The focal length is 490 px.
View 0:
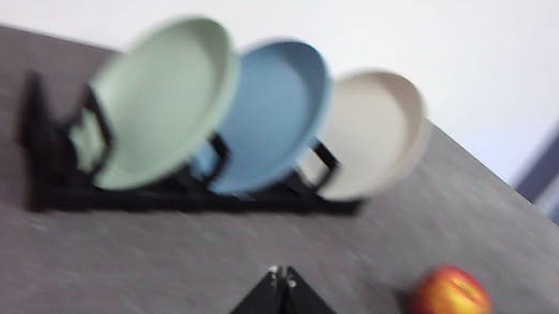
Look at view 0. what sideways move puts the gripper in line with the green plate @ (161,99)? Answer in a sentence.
My estimate is 4.9 inches to the left.

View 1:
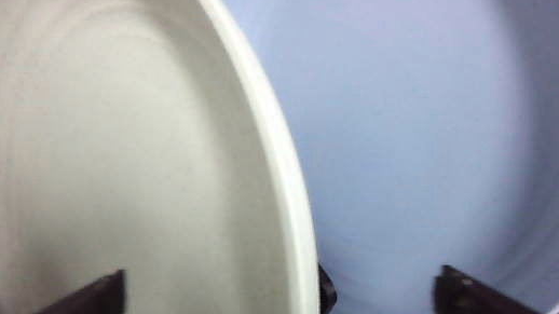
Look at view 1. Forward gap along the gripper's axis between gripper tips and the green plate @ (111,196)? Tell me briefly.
Approximately 1.7 inches.

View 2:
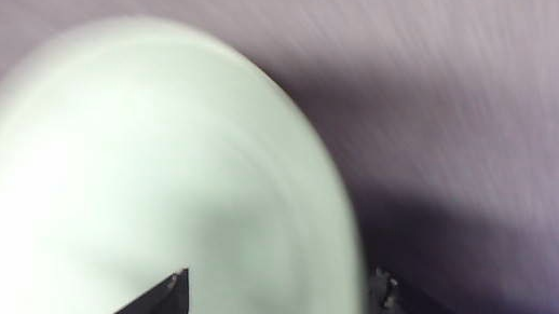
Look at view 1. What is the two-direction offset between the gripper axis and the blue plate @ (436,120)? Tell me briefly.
Approximately 2.3 inches to the right and 1.1 inches up.

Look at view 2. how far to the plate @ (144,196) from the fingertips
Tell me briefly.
3.8 inches in a straight line.

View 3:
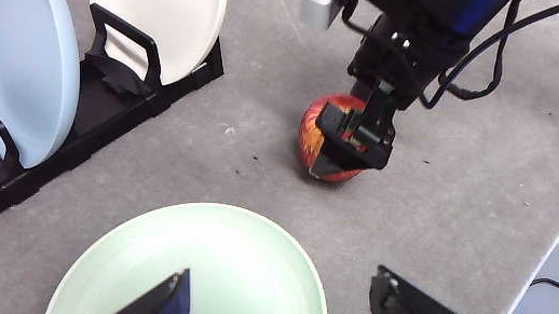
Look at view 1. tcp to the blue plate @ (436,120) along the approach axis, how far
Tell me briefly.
Roughly 2.8 inches.

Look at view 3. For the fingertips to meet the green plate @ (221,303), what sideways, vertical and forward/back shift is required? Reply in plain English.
1.8 inches to the left, 5.8 inches down and 8.2 inches forward from the fingertips.

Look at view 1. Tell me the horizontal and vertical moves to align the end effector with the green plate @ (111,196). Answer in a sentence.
Translate 2.3 inches to the left and 0.3 inches up.

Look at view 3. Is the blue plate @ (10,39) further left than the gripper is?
Yes

